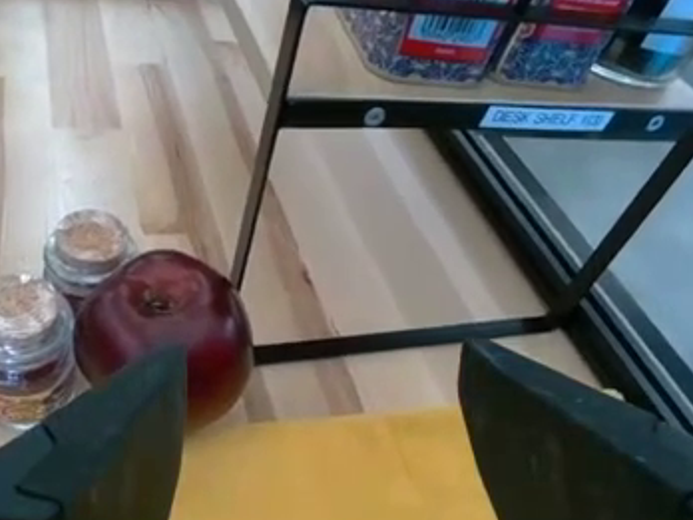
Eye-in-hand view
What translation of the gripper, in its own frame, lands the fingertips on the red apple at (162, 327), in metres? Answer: left: 0.047 metres, down: 0.045 metres, forward: 0.111 metres
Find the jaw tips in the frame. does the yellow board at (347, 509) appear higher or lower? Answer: lower
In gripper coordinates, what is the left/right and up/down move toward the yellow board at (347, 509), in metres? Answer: right: 0.023 metres, down: 0.129 metres
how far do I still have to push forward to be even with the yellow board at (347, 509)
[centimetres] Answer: approx. 11.6 centimetres
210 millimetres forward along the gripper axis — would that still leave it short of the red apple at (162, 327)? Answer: no
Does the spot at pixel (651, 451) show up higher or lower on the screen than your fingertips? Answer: lower
